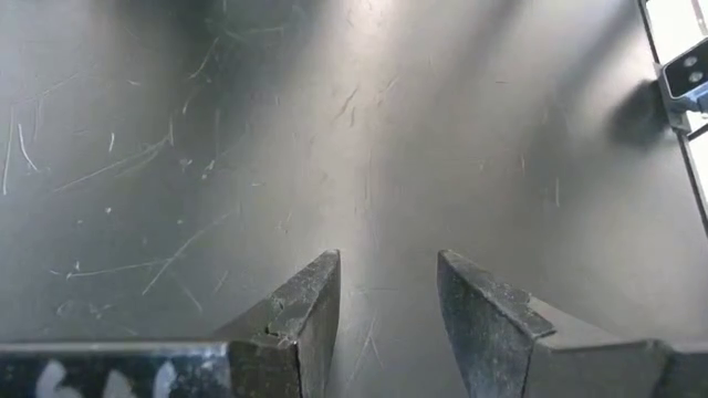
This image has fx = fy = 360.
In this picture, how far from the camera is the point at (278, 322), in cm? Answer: 6.3cm
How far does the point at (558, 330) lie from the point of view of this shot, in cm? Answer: 6.0cm
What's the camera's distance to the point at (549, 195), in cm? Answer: 25.7cm
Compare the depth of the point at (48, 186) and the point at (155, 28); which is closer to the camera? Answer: the point at (48, 186)
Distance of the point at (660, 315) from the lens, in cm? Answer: 24.2cm
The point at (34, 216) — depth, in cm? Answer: 17.3cm
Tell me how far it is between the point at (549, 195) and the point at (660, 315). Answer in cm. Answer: 10.9cm
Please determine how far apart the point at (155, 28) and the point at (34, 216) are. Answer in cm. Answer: 13.5cm
